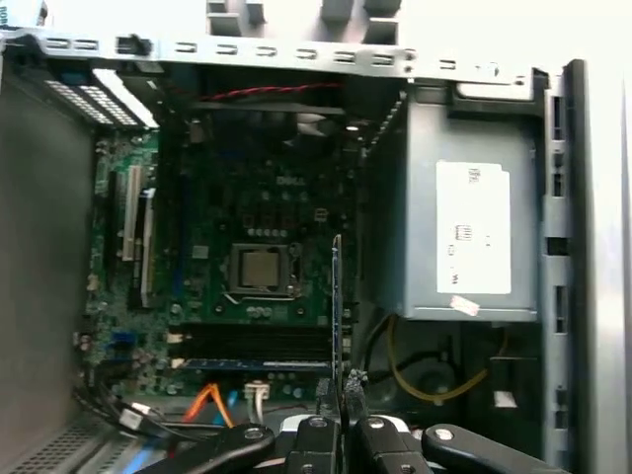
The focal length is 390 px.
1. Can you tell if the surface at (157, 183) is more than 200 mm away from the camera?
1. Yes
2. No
1
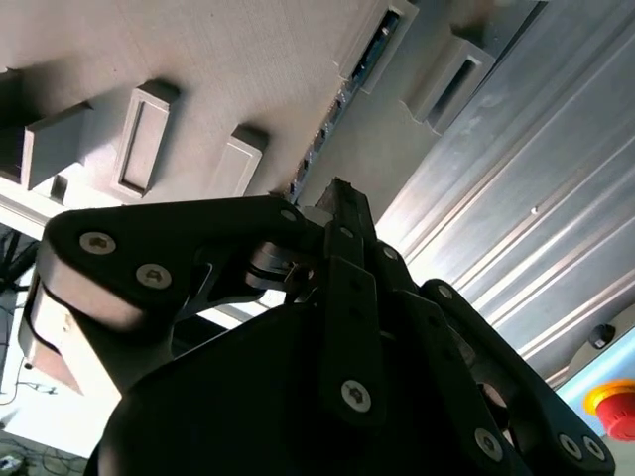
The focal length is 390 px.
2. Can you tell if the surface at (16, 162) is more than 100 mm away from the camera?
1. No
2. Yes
2
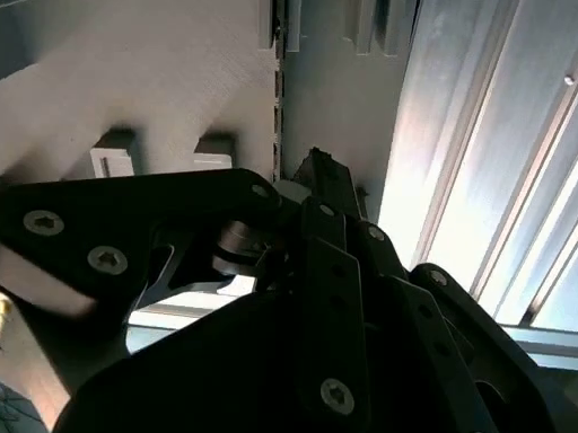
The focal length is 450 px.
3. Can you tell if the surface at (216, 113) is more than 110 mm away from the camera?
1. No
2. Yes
2
